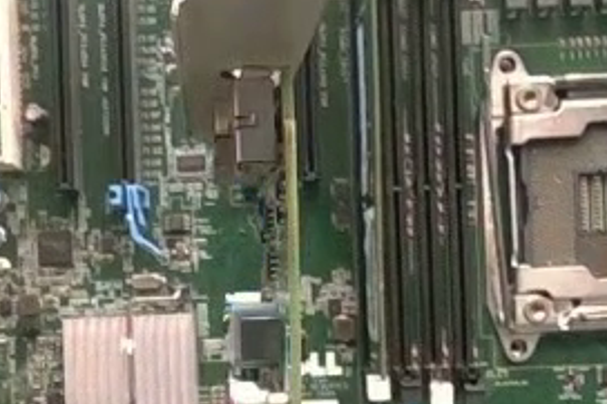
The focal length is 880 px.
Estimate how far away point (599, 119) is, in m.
0.285
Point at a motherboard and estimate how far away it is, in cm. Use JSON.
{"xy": [552, 271], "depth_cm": 28.6}
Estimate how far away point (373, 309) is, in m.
0.286
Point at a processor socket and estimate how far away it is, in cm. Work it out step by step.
Position in the image: (596, 186)
Opposite edges: (596, 77), (606, 329)
Size in pixels = sqrt((606 - 596)**2 + (329 - 77)**2) = 252 px
Real size ~ 8.3 cm
Depth = focal length * real size / size in pixels = 880 * 8.3 / 252 = 29.0 cm
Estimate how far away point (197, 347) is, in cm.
29.8
